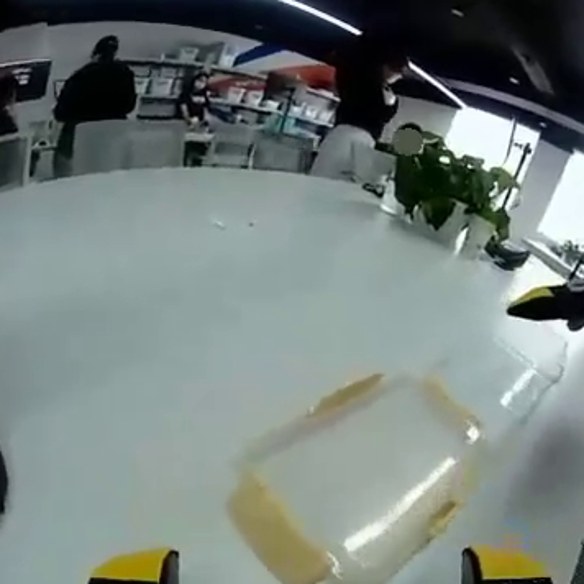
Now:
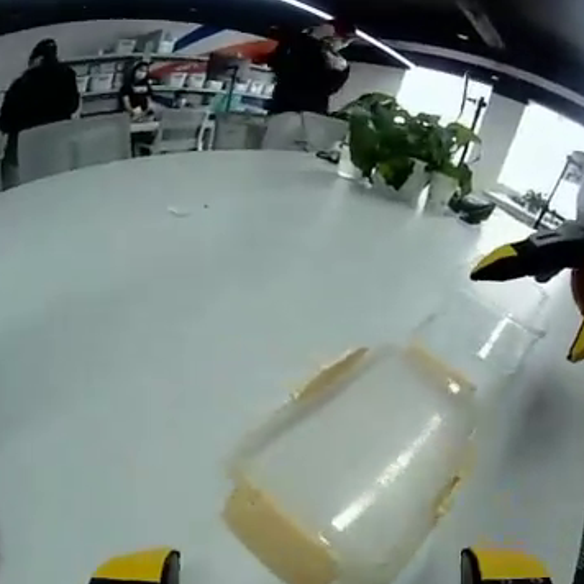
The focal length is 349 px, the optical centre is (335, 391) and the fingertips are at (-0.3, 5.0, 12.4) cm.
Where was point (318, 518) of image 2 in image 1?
[317, 524]
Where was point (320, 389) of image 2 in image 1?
[333, 408]
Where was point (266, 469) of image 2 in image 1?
[274, 474]
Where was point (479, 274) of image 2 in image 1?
[515, 310]
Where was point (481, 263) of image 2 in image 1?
[515, 302]
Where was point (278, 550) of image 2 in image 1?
[275, 547]
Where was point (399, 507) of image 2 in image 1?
[396, 523]
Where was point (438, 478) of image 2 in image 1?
[436, 501]
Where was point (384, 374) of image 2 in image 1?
[397, 402]
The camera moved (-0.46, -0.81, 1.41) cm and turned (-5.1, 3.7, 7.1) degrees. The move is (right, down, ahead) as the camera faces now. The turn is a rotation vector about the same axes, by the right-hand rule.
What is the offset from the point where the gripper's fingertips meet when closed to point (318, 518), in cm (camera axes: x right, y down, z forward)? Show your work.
In image 1: (317, 524)
Lens distortion: small
Corrected for the turn = (317, 524) rotated by (5.1, -3.7, -7.1) degrees = (310, 493)
Parallax in y = 493 − 518 = -25 px
Pixels from centre = 493 − 391 = 102 px
Depth = (focal length × move down − pixels from centre × move ahead) ÷ parallax = (349 × (-0.81) − 102 × 1.41) ÷ (-25) = (-282.69 − 143.82) ÷ (-25) = -426.51 ÷ (-25) = 17.1 cm
Right of the camera ≈ -0.9 cm
Down from the camera ≈ 6.5 cm
Offset = (right, down, depth) − fingertips = (-0.9, 6.5, 17.1) − (-0.3, 5.0, 12.4) = (-0.6, 1.5, 4.7) cm
Would closing now pinch that exact spot? no
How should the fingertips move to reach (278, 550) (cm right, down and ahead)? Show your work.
In image 1: (275, 547)
Lens distortion: noticeable, but triangulation still works here
Corrected for the turn = (275, 547) rotated by (5.1, -3.7, -7.1) degrees = (272, 520)
Parallax in y = 520 − 550 = -30 px
Pixels from centre = 520 − 391 = 129 px
Depth = (focal length × move down − pixels from centre × move ahead) ÷ parallax = (349 × (-0.81) − 129 × 1.41) ÷ (-30) = (-282.69 − 181.89) ÷ (-30) = -464.58 ÷ (-30) = 15.5 cm
Right of the camera ≈ -2.8 cm
Down from the camera ≈ 7.7 cm
Offset = (right, down, depth) − fingertips = (-2.8, 7.7, 15.5) − (-0.3, 5.0, 12.4) = (-2.5, 2.7, 3.1) cm
Would closing now pinch that exact spot? no
